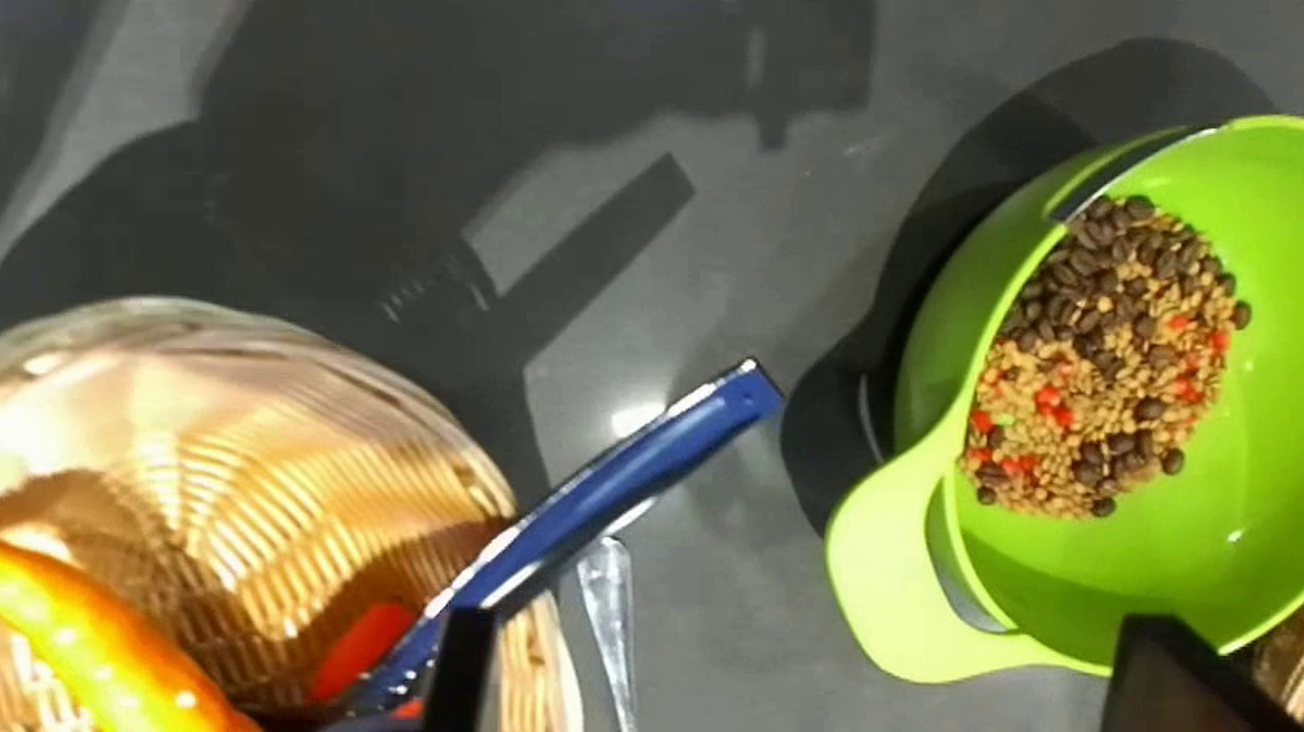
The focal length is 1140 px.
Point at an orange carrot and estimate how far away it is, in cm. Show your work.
Location: (106, 656)
Opposite edges: (73, 702), (154, 624)
Apparent size = sqrt((154 - 73)**2 + (702 - 624)**2) = 112 px
Physical size ~ 2.3 cm
Depth = focal length * physical size / apparent size = 1140 * 2.3 / 112 = 23.4 cm
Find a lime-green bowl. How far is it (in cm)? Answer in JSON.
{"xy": [1300, 378], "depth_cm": 43.0}
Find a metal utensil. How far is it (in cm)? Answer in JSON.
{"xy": [617, 656], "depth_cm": 43.8}
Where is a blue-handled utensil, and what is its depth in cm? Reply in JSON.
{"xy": [617, 480], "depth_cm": 25.7}
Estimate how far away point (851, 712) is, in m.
0.48
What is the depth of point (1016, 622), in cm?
39.5
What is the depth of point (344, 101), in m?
0.35
